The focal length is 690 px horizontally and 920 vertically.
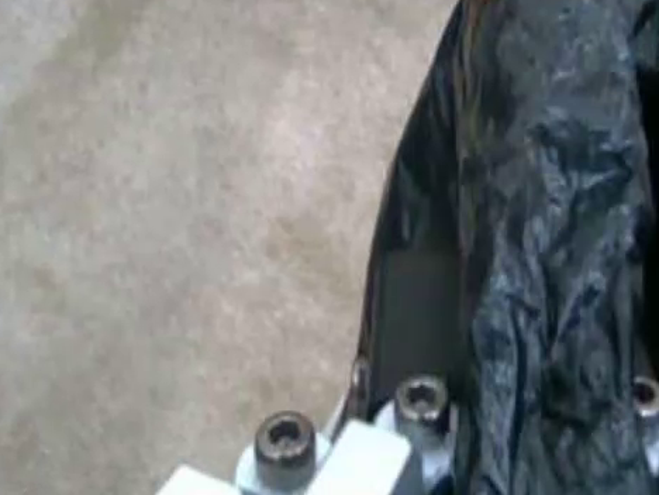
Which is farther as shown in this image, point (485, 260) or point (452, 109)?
point (452, 109)

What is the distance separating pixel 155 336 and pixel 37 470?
10.0 centimetres

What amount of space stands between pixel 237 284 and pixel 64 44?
0.250 meters

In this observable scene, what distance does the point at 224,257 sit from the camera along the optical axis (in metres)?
0.558

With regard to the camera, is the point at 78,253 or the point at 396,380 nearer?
the point at 396,380

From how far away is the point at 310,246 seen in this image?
1.909 ft

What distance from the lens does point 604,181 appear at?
0.327 feet

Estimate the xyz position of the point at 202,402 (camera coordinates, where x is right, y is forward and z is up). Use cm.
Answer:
(-8.4, 48.6, -7.9)

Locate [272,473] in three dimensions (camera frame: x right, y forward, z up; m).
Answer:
(-0.008, 0.100, -0.024)

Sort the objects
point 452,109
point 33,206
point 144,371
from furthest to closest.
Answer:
point 33,206 → point 144,371 → point 452,109

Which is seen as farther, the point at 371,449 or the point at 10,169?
the point at 10,169

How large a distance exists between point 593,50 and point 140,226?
48.5cm

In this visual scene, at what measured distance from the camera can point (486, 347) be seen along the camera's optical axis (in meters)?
0.093

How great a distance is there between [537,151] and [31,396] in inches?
16.91

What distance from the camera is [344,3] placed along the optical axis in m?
0.790

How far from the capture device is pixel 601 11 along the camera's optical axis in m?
0.112

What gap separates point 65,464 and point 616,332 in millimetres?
415

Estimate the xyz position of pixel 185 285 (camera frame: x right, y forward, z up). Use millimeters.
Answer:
(-104, 535, -21)

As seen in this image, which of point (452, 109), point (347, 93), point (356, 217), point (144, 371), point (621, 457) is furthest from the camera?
point (347, 93)

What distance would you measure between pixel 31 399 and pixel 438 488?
1.385 feet

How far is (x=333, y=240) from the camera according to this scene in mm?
592

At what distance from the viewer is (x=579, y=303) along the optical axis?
0.094 m

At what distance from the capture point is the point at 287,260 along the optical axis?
1.868 feet
